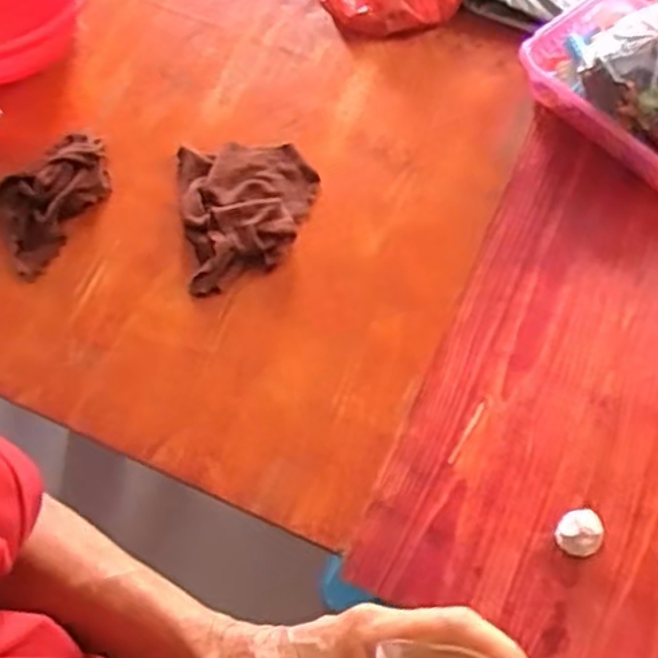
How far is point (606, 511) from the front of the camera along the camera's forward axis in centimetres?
85.2

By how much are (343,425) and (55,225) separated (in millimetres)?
409

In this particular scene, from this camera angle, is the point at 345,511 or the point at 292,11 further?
the point at 292,11

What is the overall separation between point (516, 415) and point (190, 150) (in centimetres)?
50.0

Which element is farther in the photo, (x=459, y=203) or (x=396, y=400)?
(x=459, y=203)

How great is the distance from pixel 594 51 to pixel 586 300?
13.10 inches

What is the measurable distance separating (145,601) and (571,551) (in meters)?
0.542

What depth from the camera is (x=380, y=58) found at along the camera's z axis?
1.125 metres

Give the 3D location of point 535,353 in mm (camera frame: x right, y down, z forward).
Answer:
(232, 27, 932)

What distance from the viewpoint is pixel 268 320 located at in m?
0.935

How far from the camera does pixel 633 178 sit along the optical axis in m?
1.055

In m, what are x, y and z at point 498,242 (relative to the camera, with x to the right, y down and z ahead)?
(0.205, -0.105, 0.996)

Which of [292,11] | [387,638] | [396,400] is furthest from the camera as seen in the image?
[292,11]

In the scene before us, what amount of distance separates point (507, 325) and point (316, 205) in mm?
271

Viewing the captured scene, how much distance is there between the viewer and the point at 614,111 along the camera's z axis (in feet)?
3.342

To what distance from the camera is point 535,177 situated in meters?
1.055

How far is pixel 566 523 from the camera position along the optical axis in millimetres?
829

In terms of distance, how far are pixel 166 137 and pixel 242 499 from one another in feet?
1.548

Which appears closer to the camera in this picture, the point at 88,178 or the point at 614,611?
the point at 614,611

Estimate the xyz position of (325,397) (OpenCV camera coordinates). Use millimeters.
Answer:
(-3, 73, 896)

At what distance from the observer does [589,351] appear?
3.079ft

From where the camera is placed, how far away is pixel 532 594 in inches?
32.17

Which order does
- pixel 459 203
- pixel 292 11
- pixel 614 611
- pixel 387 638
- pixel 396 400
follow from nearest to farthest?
pixel 387 638 < pixel 614 611 < pixel 396 400 < pixel 459 203 < pixel 292 11
